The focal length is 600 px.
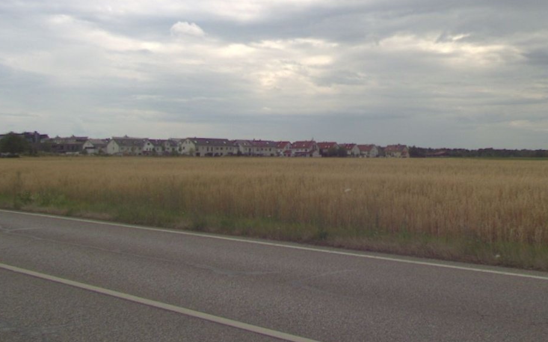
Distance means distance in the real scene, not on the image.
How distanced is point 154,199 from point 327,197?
16.5ft

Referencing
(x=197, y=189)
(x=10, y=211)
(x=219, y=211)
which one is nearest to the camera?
(x=219, y=211)

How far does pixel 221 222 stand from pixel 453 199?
445 centimetres

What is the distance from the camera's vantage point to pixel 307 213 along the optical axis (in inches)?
454

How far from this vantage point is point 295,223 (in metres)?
11.7

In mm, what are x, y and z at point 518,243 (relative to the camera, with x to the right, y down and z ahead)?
(3599, 1036, 8730)

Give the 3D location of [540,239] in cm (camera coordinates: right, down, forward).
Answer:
(413, 102, 916)

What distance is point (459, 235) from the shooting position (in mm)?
9669

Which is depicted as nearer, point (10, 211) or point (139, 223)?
point (139, 223)

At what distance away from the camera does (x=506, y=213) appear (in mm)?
9356

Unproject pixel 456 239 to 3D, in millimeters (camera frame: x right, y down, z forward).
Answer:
(2920, 1053, 9501)

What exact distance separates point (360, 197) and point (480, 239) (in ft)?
8.04

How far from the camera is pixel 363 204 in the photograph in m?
11.0

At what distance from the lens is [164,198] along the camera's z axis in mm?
13477

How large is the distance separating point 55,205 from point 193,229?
626 centimetres

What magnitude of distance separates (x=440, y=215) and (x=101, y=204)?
9187 millimetres

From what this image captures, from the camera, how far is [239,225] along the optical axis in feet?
37.6

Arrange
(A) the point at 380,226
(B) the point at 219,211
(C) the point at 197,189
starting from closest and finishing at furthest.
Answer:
(A) the point at 380,226 < (B) the point at 219,211 < (C) the point at 197,189

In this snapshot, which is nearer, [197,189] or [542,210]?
[542,210]

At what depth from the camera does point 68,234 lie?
1146 centimetres

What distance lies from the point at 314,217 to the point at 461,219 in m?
2.63

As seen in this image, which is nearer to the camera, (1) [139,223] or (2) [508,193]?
(2) [508,193]

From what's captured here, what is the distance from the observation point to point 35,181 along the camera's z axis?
794 inches
